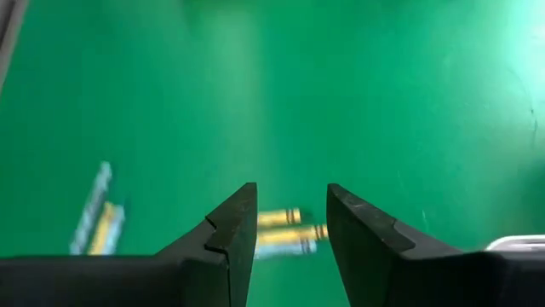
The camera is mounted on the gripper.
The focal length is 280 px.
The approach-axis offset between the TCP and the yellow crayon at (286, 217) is 102 mm.
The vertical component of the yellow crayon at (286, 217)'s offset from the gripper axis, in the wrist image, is 77 mm down.
